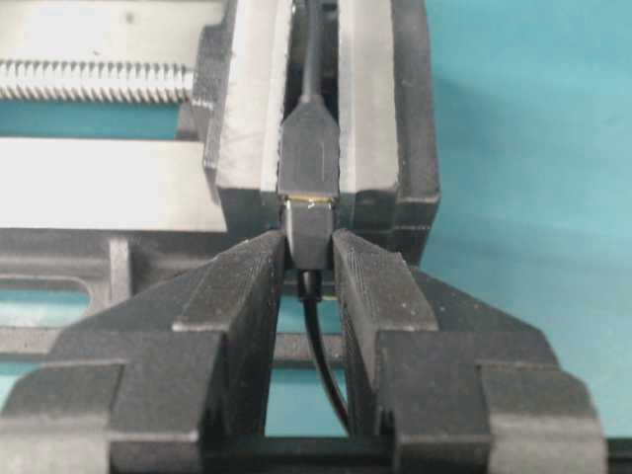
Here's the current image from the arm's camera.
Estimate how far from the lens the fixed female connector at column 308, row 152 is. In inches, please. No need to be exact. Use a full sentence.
The camera sees the fixed female connector at column 308, row 152 at a depth of 7 inches.
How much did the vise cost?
Can't tell from the photo.
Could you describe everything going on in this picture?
Dark gripper fingers reach in from the bottom and hold a small dark block with a thin black cable trailing from it. Just beyond it, a similar dark piece with its own cable sits between the metal jaws of what looks like a vise. The vise has a threaded screw on the left, and the surface underneath is teal.
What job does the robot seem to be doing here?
Joining or separating two cable connectors.
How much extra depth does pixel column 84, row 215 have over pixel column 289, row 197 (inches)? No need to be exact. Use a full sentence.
Depth-wise, pixel column 84, row 215 exceeds pixel column 289, row 197 by 1 inch.
